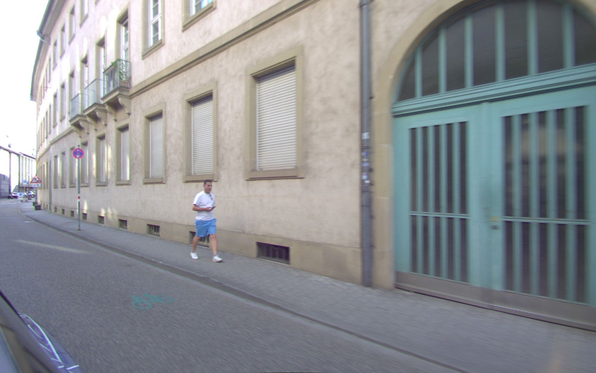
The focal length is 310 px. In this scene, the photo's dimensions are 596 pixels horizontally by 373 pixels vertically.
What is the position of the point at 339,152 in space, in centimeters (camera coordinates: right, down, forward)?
(76, -53, 511)

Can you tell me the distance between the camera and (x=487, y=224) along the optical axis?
397cm

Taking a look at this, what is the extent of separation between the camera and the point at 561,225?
3488mm

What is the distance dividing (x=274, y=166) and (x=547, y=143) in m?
4.36

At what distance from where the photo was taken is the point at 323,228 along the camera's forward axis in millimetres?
5295

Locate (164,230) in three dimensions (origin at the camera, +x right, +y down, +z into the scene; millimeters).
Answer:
(-3872, 1315, 9328)

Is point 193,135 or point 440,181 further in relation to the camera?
point 193,135

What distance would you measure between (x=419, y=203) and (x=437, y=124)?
112cm

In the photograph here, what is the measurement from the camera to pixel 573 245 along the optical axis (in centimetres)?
342

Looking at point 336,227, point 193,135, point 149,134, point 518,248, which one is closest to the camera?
point 518,248

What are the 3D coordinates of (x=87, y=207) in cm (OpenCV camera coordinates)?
(-1004, 105, 1513)

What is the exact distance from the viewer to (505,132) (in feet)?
12.6

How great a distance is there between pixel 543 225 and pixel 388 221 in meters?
1.80

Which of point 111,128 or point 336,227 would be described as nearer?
point 336,227

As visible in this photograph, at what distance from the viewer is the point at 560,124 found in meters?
3.48

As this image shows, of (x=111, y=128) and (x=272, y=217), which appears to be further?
(x=111, y=128)

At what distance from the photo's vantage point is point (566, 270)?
11.4ft

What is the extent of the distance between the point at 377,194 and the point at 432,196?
2.51 ft

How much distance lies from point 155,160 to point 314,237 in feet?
23.0

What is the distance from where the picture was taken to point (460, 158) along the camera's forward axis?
13.8ft

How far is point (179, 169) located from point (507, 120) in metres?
7.66

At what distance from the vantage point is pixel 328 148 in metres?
5.27

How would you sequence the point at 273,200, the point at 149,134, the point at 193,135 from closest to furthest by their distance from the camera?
the point at 273,200
the point at 193,135
the point at 149,134
